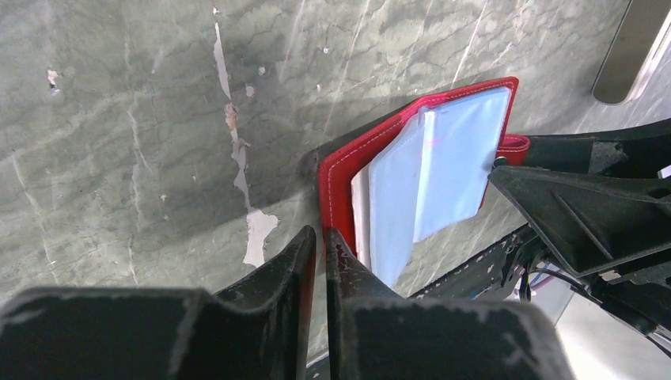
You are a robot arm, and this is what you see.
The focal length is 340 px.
Prompt: How far is it from the fingertips to the red cover seen at 341,165?
Response: Approximately 0.031 metres

